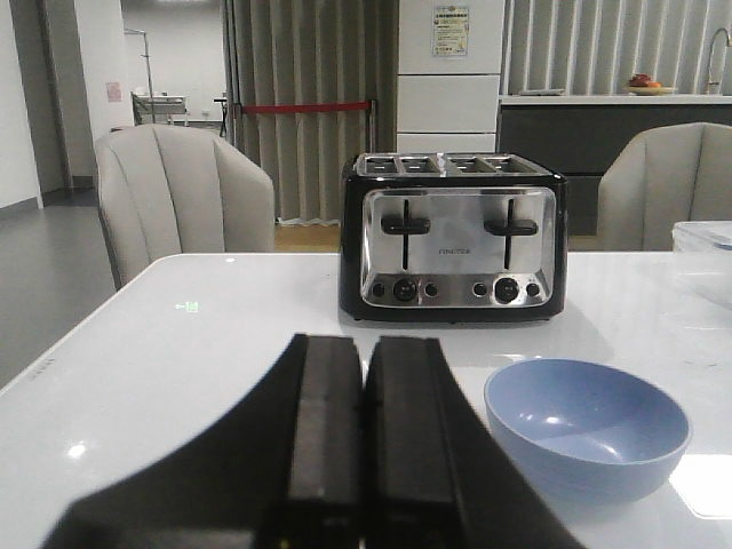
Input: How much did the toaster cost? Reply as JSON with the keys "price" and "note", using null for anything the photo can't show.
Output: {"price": null, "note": "The photo does not show what the toaster cost, so I can't tell."}
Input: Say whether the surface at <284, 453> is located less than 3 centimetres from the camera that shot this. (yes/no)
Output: no
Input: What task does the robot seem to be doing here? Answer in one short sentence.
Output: The gripper seems to be over a table with a toaster and a bowl, but the exact task isn't clear.
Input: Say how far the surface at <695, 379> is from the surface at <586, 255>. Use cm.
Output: It comes to 38.9 centimetres.
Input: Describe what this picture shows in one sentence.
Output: A black gripper points out over a white table holding a black and silver toaster and a blue bowl, with padded chairs and a curtain behind.
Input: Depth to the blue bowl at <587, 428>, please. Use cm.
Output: 44.1 centimetres or so.
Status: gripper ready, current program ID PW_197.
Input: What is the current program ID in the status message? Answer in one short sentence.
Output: The current program ID is PW_197.
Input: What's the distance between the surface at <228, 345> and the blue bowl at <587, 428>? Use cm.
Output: Around 36.3 centimetres.
